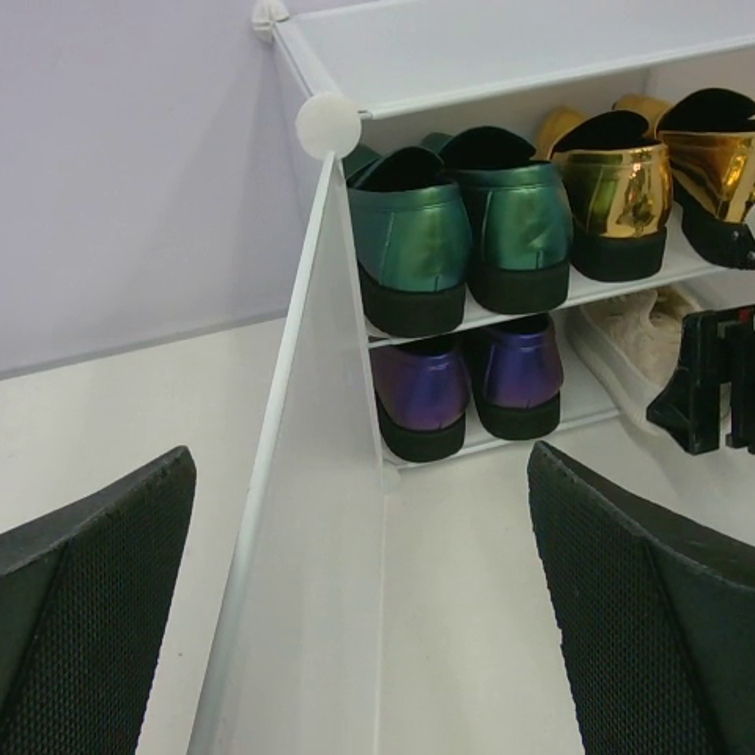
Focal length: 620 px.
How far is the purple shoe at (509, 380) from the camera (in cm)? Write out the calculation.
Actual size: about 7.6 cm
Edges: (473, 388), (561, 371)
Size in pixels = sqrt((561 - 473)^2 + (388 - 371)^2) = 90 px
Distance = focal length * actual size / size in pixels = 620 * 7.6 / 90 = 52.4 cm
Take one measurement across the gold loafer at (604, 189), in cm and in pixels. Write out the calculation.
Actual size: about 14.0 cm
Edges: (604, 114), (604, 280)
Size in pixels = 280 - 114 = 166 px
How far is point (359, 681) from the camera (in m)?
0.35
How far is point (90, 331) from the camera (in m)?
0.73
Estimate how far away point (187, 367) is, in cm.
69.1
